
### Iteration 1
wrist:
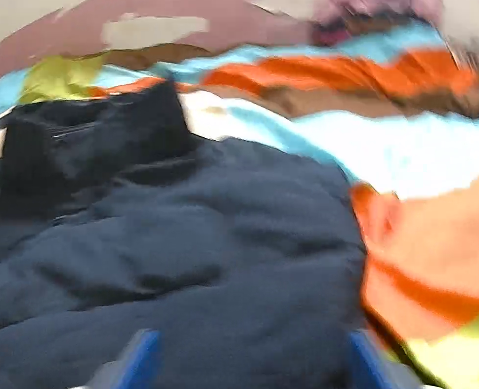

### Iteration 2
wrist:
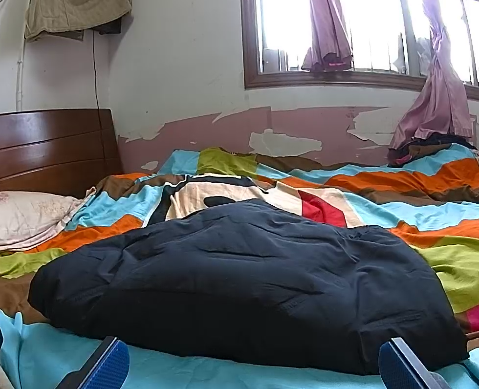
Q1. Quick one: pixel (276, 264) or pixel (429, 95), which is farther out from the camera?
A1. pixel (429, 95)

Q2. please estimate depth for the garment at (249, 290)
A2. 266 millimetres

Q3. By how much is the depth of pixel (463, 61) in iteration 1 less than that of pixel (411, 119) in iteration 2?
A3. 617 millimetres

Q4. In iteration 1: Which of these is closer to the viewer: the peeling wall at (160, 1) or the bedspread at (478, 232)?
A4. the bedspread

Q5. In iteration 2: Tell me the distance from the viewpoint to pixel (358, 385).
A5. 199 millimetres

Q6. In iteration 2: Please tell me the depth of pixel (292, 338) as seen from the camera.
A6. 237 millimetres

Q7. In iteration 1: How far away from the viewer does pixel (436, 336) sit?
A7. 136 millimetres

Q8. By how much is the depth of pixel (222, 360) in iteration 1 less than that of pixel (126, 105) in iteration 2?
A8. 1663 millimetres

